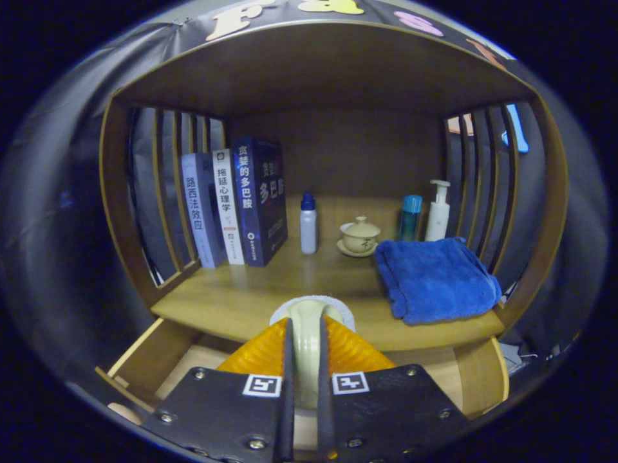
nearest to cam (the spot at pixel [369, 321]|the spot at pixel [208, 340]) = the spot at pixel [369, 321]
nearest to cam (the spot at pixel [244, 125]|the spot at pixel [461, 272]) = the spot at pixel [461, 272]
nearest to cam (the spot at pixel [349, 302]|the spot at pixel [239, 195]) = the spot at pixel [349, 302]
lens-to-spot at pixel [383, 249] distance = 32.9 cm
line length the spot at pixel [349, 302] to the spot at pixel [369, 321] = 4.8 cm
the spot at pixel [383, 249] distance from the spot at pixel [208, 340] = 37.0 cm
